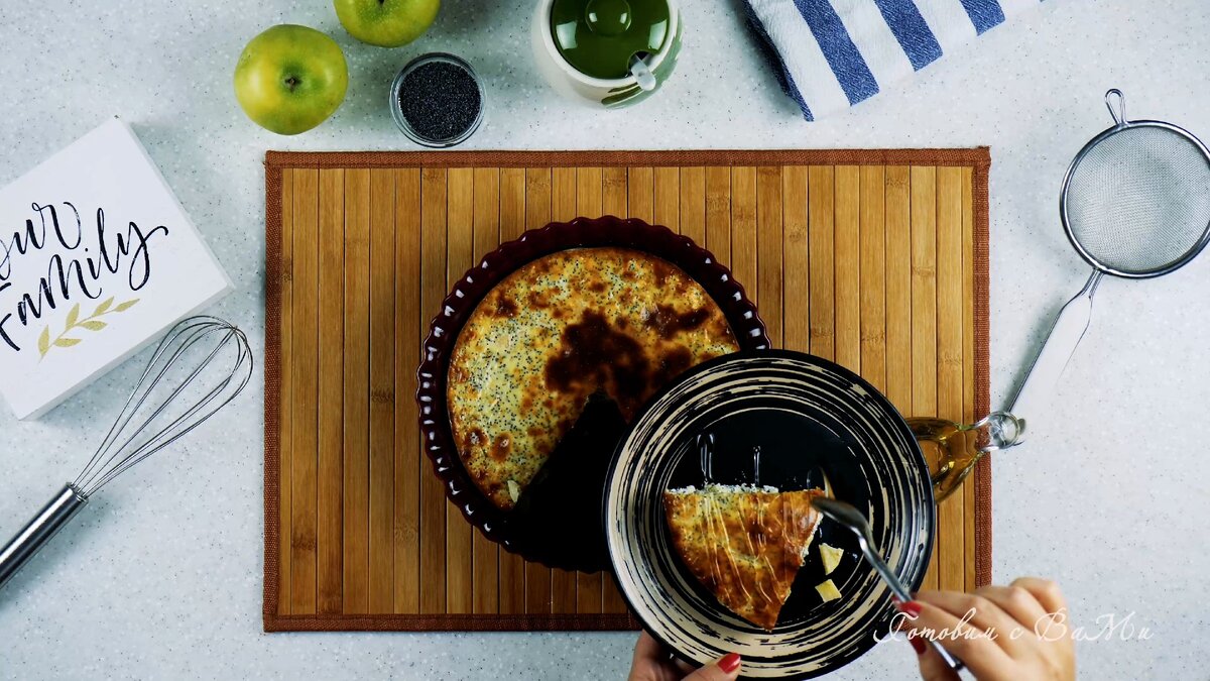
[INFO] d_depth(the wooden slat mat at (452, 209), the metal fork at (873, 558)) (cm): 16.0
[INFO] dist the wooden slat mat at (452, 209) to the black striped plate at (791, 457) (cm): 28.3
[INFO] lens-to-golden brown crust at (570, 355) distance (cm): 69.6
